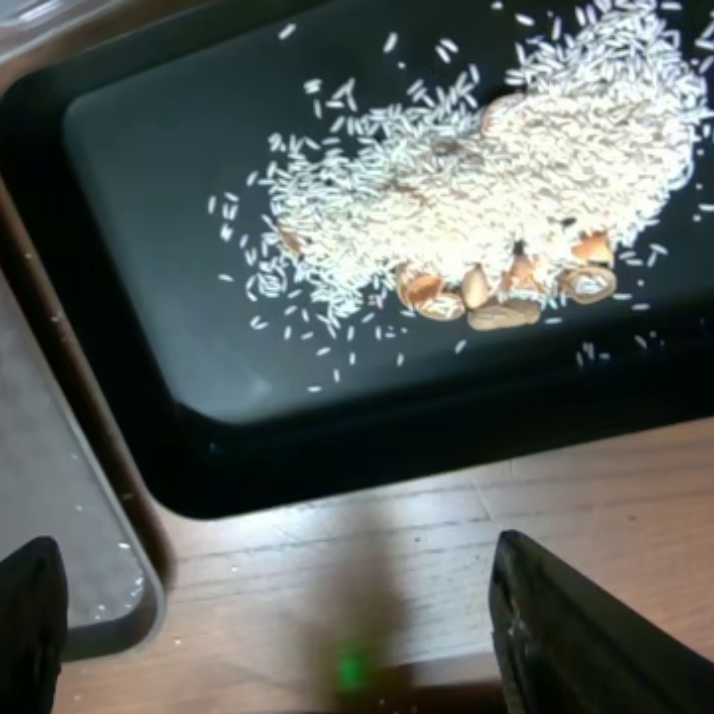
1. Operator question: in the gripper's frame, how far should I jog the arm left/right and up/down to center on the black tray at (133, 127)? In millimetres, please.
53mm to the left / 47mm up
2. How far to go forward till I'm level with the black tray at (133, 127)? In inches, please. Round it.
roughly 8in
